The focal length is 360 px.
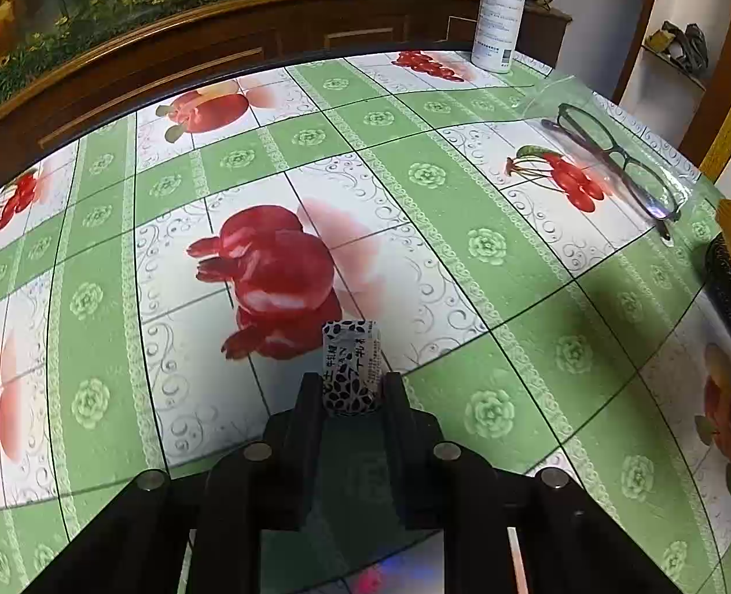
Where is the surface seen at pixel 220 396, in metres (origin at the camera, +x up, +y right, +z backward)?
(-0.038, -0.055, -0.125)

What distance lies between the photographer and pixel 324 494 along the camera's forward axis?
0.107 metres

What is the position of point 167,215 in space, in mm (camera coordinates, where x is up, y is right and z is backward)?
(46, -111, -175)

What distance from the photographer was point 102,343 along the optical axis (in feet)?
0.432

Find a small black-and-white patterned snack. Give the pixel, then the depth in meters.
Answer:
(351, 361), 0.119 meters

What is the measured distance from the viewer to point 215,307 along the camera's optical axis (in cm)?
14.5

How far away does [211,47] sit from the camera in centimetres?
68.5

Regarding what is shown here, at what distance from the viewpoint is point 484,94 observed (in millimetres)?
270

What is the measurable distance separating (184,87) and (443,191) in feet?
0.847

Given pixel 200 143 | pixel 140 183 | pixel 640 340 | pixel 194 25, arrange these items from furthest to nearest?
pixel 194 25 → pixel 200 143 → pixel 140 183 → pixel 640 340

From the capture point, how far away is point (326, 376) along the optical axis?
0.387 feet

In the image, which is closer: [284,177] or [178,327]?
[178,327]

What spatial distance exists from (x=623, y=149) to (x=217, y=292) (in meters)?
0.290

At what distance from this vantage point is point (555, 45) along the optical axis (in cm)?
99.0

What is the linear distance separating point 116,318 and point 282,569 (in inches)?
5.16

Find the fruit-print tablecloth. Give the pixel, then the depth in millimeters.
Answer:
(484, 247), 170 millimeters

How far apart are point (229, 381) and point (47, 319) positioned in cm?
12.0

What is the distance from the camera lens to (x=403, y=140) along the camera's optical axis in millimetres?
216
